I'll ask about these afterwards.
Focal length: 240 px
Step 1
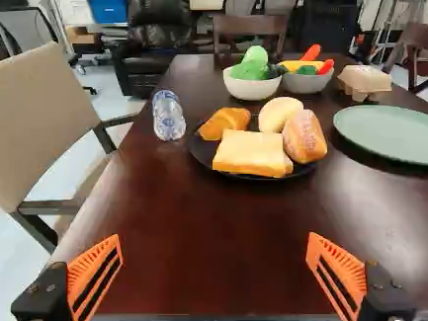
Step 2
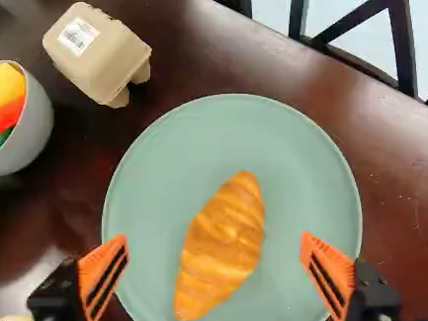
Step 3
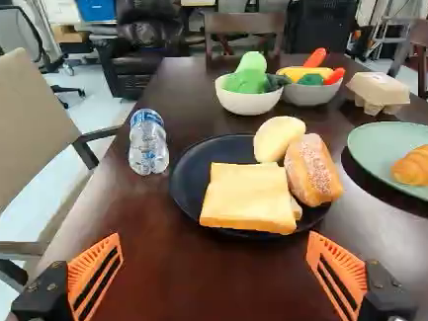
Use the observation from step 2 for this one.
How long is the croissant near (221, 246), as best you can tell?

Approximately 12.4 cm.

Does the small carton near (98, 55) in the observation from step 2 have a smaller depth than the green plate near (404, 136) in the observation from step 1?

Yes.

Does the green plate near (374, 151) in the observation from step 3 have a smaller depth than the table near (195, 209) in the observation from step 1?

No.

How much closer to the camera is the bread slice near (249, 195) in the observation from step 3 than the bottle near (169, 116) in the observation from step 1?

17.6 cm.

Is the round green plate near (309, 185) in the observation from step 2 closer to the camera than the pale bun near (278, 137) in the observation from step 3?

Yes.

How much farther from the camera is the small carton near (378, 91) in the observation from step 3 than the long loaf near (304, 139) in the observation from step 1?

15.2 cm.

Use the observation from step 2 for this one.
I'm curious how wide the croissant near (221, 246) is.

Approximately 6.6 cm.

